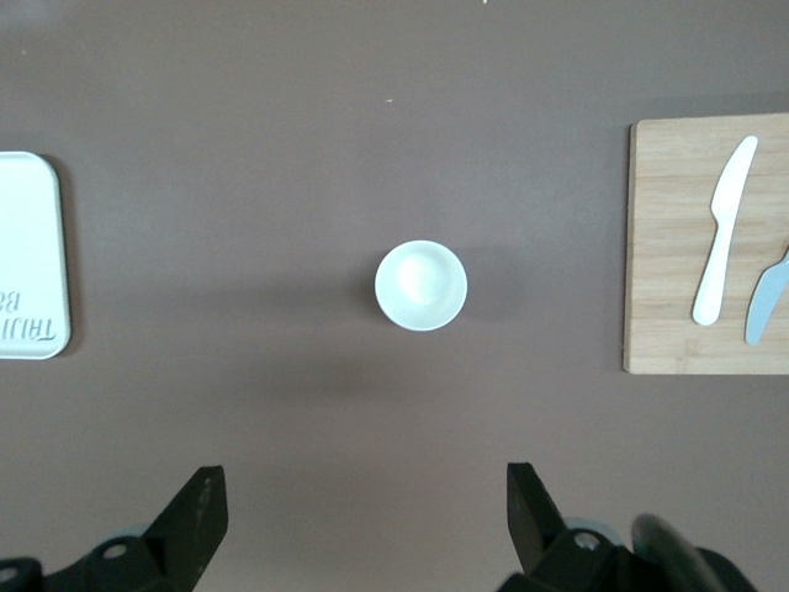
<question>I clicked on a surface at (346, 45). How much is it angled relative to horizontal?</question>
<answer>0°</answer>
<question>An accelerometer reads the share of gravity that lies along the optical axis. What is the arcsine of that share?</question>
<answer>82°</answer>
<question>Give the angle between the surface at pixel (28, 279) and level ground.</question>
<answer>0°</answer>
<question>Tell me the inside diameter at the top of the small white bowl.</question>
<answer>2.7 inches</answer>
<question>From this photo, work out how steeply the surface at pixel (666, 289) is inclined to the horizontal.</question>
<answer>1°</answer>
